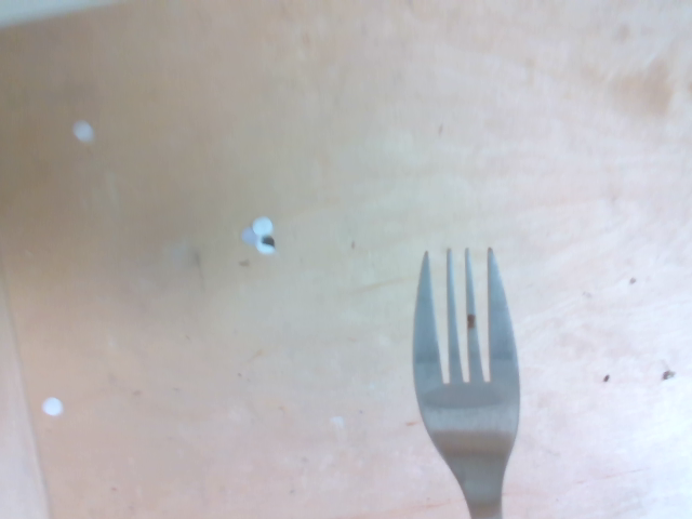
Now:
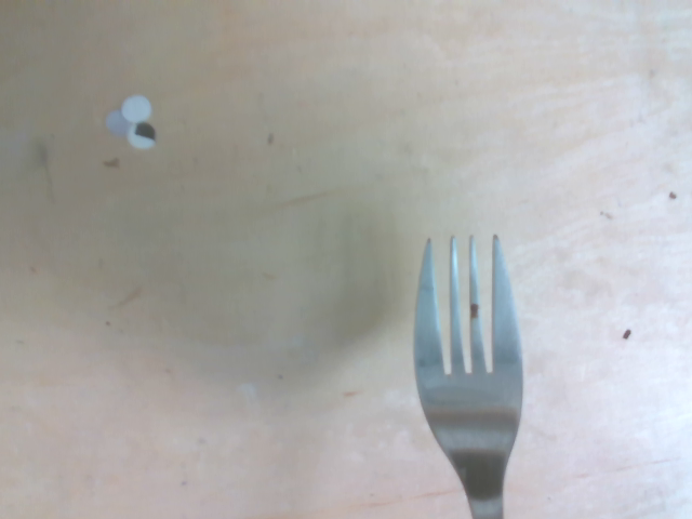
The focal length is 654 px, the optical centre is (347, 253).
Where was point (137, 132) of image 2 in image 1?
[263, 242]
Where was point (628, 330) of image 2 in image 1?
[607, 375]
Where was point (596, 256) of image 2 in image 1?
[581, 323]
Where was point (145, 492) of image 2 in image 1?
[264, 499]
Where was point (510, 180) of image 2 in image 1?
[519, 270]
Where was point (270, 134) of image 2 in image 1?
[353, 241]
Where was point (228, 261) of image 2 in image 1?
[324, 329]
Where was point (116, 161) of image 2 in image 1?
[247, 262]
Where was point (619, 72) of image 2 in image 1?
[590, 198]
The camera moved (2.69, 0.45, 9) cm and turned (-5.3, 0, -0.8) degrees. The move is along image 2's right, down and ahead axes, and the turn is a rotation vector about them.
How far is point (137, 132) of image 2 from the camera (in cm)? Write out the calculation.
Match in image 1: (263, 242)
Lens distortion: small
Corrected for the turn = (263, 242) rotated by (5.3, 0, 0.8) degrees = (263, 180)
Parallax in x = 263 - 137 = 126 px
Pixels from centre = 263 - 347 = -84 px
Depth = (focal length × move right - pixels from centre × move ahead) / parallax = (654 × 2.69 - (-84) × 9) / 126 = (1759.26 - (-756)) / 126 = 2515.26 / 126 = 20.0 cm
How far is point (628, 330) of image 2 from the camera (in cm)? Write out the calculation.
Match in image 1: (607, 375)
Lens distortion: small
Corrected for the turn = (607, 375) rotated by (5.3, 0, 0.8) degrees = (602, 317)
Parallax in x = 602 - 628 = -26 px
Pixels from centre = 602 - 347 = 255 px
Depth = (focal length × move right - pixels from centre × move ahead) / parallax = (654 × 2.69 - 255 × 9) / (-26) = (1759.26 - 2295) / (-26) = -535.74 / (-26) = 20.6 cm
